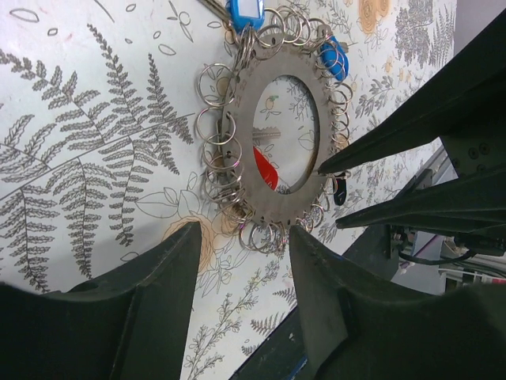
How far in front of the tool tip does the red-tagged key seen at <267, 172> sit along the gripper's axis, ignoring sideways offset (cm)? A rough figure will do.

7 centimetres along the approach axis.

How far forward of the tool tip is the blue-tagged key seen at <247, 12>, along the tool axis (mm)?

Still 117 millimetres.

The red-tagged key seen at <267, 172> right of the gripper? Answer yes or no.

yes

